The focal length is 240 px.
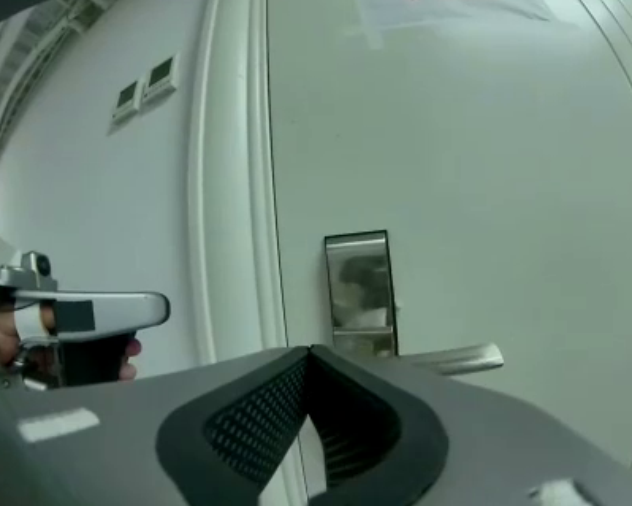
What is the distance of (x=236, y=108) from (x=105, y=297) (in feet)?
0.907

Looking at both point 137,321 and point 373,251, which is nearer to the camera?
point 137,321

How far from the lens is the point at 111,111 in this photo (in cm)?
38.7

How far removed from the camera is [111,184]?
0.372m

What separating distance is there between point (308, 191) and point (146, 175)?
11.51 inches

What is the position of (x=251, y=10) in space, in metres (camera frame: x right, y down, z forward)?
(-0.109, -0.406, 0.280)

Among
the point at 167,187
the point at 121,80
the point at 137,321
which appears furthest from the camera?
the point at 121,80

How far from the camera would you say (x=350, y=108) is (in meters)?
0.249

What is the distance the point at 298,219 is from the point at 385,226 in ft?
0.318

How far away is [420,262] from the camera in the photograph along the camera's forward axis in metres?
0.234

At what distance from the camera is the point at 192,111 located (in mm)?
278

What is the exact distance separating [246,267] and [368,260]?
5.55 inches

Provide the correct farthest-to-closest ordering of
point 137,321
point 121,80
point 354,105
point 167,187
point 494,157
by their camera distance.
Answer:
point 121,80 > point 167,187 > point 354,105 > point 494,157 > point 137,321

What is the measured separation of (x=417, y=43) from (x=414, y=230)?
0.774 feet

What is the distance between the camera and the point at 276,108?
0.904 feet

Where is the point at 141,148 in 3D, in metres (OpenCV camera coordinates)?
(-0.313, -0.182, 0.346)

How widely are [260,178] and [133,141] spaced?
0.307m

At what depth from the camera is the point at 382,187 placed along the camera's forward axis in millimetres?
243

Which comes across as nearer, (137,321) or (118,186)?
(137,321)

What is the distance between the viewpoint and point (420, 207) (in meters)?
0.232

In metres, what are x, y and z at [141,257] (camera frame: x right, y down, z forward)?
(-0.283, 0.012, 0.339)

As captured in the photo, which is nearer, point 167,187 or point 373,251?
point 373,251

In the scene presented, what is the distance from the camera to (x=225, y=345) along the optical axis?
0.276 meters
